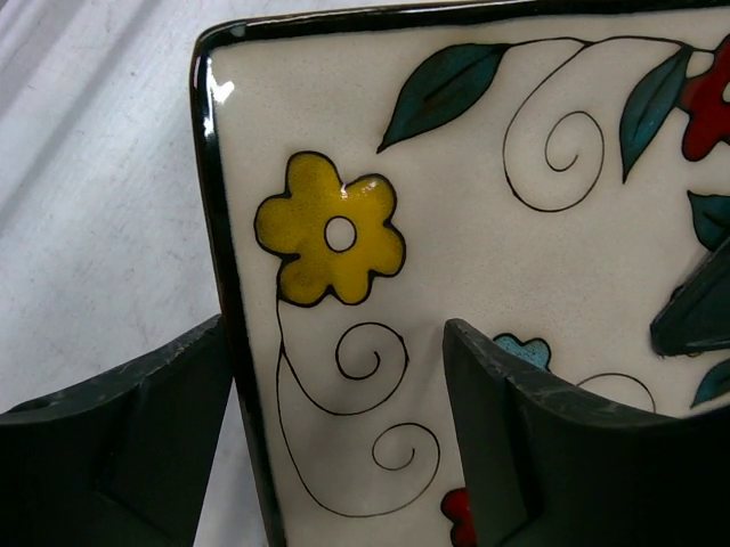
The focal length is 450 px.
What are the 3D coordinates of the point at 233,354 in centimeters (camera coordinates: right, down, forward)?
(-3.7, 2.3, 13.5)

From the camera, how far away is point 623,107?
141mm

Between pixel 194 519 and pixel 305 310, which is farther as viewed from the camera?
pixel 305 310

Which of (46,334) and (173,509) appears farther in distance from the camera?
(46,334)

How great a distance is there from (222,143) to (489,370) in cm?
9.0

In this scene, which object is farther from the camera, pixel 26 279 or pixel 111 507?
pixel 26 279

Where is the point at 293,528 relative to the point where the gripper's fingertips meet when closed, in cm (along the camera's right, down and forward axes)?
(-1.8, 7.5, 1.3)

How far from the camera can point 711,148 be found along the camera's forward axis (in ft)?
0.495

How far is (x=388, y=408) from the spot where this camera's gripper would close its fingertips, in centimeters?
3.3

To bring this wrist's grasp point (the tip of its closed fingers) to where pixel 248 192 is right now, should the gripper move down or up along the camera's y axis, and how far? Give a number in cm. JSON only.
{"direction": "up", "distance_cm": 4.1}

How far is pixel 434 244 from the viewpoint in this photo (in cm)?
14.2

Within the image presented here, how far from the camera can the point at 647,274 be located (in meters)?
0.161

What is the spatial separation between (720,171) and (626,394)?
0.286 feet

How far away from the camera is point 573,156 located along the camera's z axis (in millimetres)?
143

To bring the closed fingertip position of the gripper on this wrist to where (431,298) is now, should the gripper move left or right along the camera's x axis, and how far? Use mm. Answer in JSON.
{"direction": "right", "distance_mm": 30}

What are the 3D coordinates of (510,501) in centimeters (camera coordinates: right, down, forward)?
(3.0, 4.3, 8.5)

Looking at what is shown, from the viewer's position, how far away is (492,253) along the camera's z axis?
14.7cm

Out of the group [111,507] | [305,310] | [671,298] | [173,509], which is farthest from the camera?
[671,298]

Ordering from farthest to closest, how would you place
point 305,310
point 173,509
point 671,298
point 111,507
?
point 671,298, point 305,310, point 173,509, point 111,507

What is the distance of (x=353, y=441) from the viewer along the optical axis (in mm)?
155

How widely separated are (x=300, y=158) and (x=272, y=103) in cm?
1.7

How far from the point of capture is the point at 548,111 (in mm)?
136

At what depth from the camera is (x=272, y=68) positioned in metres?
0.120

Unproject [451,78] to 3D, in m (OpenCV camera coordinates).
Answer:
(0.027, -0.058, 0.129)

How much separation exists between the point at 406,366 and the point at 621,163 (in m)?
0.099

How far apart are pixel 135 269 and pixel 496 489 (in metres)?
0.148

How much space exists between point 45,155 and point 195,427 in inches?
5.07
